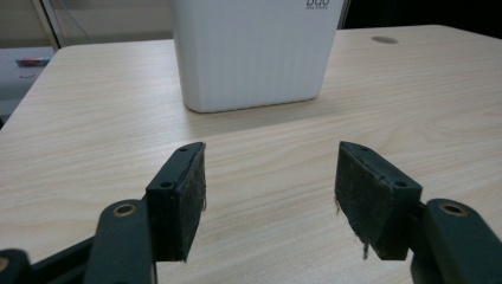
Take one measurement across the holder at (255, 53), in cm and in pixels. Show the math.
Actual size: about 13.7 cm
Edges: (177, 56), (328, 56)
Size in pixels = 328 - 177 = 151 px
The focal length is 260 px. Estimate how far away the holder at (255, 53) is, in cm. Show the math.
Depth = focal length * actual size / size in pixels = 260 * 13.7 / 151 = 23.6 cm
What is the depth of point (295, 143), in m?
0.21
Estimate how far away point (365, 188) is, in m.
0.08
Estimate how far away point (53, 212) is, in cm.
14.5
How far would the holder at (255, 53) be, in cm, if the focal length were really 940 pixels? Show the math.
Depth = focal length * actual size / size in pixels = 940 * 13.7 / 151 = 85.3 cm
